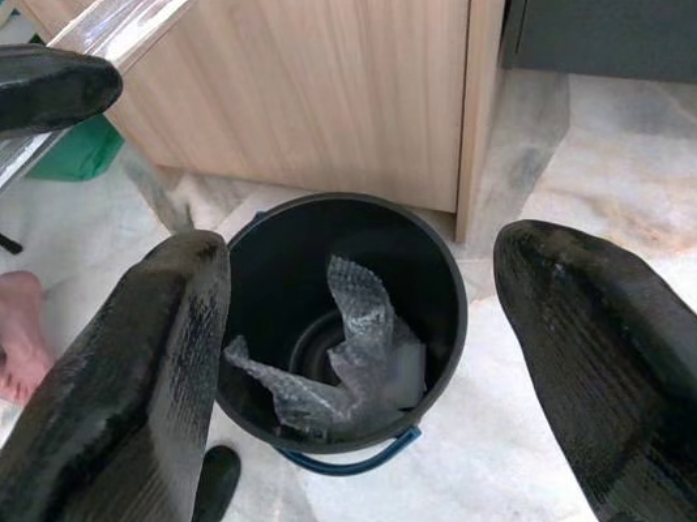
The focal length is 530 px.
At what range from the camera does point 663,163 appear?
87.6cm

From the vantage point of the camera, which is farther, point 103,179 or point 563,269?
point 103,179

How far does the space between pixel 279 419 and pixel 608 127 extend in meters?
0.722

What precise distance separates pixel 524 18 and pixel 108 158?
0.841m

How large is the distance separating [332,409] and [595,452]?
0.576m

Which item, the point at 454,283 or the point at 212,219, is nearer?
the point at 454,283

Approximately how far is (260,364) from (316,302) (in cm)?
14.7

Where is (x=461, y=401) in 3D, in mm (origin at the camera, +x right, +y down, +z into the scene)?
(158, 198, 762)

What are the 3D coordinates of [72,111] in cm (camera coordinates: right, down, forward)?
(-11.8, -6.4, 22.3)

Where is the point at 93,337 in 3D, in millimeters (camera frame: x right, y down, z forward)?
(-31, 9, 62)

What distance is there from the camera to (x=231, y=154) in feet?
2.697

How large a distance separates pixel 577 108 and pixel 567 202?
18.9 centimetres

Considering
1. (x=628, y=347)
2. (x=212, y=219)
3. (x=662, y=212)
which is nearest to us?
(x=628, y=347)

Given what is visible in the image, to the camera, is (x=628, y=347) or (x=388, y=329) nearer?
(x=628, y=347)

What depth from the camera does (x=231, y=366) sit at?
630 millimetres

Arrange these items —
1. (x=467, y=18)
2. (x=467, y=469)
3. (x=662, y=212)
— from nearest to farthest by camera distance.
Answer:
(x=467, y=18)
(x=467, y=469)
(x=662, y=212)

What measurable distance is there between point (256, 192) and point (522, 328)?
3.142 feet

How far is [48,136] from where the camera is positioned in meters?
0.225

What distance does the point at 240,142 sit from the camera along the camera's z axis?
781mm

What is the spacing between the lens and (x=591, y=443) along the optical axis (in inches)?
2.89

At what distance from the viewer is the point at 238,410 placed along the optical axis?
0.575 m

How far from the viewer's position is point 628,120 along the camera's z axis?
0.916 m

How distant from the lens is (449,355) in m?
0.550
